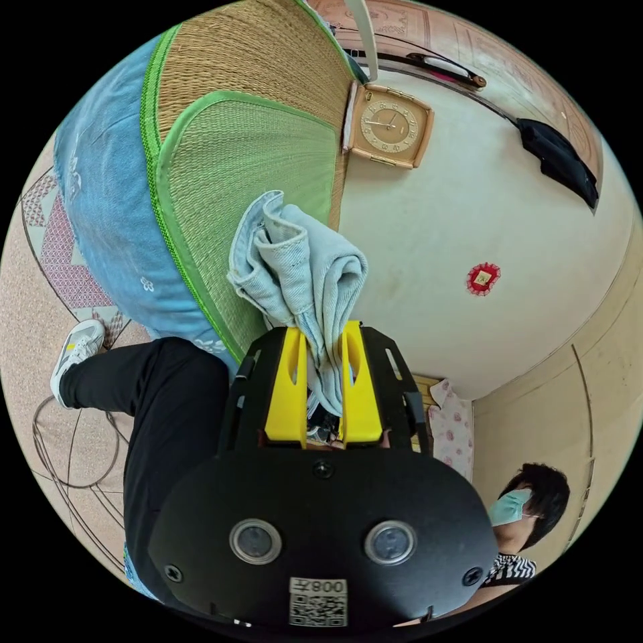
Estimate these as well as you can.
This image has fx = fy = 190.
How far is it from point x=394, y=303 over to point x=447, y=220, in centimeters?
61.2

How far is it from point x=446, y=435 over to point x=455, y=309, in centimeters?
118.1

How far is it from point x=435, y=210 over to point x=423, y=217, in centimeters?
6.6

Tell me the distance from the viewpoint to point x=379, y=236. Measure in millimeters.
884

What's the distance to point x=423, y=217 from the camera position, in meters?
0.733

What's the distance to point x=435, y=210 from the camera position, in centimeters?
68.7

